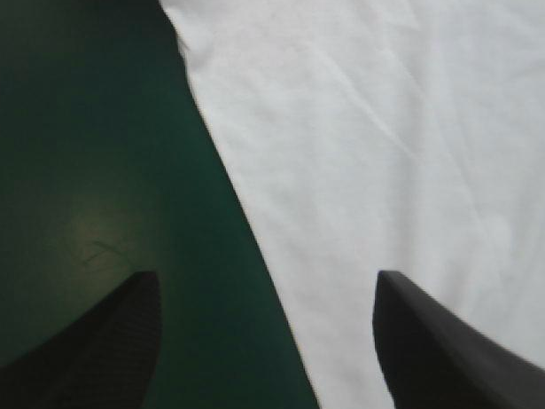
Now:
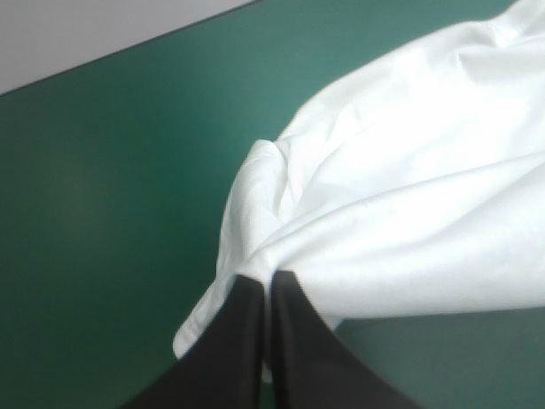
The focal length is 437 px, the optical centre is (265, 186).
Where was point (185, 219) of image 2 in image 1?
out of view
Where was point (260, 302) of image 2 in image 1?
on the gripper
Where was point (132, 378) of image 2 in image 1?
out of view
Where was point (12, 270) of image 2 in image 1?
out of view
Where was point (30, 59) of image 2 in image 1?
out of view
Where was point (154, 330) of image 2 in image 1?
out of view
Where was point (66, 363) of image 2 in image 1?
out of view
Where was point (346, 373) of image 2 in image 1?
on the gripper
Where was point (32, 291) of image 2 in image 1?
out of view
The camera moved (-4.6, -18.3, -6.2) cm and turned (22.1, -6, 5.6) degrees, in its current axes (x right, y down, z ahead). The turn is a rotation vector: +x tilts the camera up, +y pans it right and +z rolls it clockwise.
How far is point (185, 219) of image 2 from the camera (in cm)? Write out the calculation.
In image 1: out of view, so can't triangulate
Estimated depth ≈ 39.1 cm
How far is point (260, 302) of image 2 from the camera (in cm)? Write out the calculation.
In image 1: it moves with the camera, so can't triangulate
Estimated depth ≈ 9.9 cm
